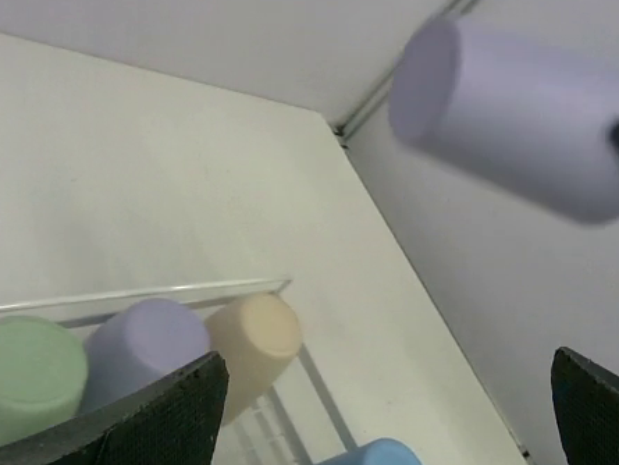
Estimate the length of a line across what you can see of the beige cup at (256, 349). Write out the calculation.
True size: about 7.3 cm
Opposite edges: (248, 297), (264, 392)
Apparent size = sqrt((264 - 248)^2 + (392 - 297)^2) = 96 px
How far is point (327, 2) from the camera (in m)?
0.740
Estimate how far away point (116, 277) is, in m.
0.492
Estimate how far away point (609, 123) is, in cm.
25.6
